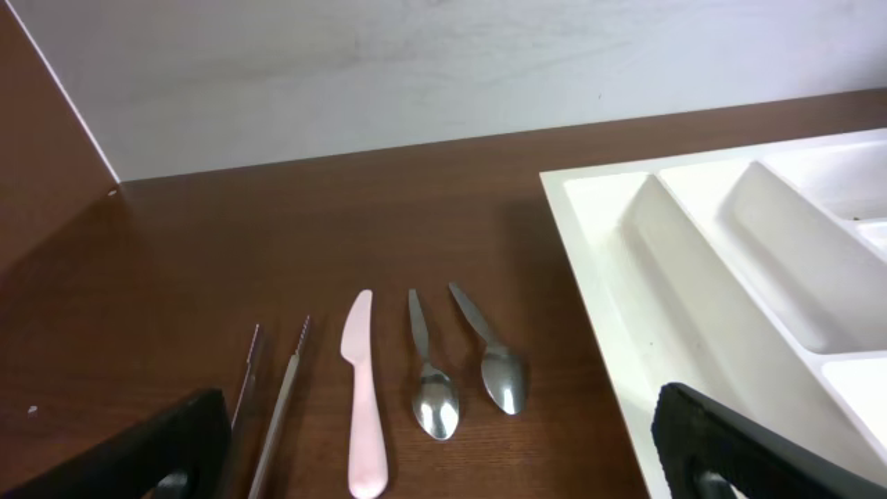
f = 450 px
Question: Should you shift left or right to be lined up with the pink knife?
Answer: left

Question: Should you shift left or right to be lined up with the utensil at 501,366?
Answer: right

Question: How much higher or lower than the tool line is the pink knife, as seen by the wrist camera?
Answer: down: 0.144 metres

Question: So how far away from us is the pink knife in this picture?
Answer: 0.251 metres

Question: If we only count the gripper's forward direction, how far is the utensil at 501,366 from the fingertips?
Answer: 0.151 metres

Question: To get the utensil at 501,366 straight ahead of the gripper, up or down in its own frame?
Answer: down

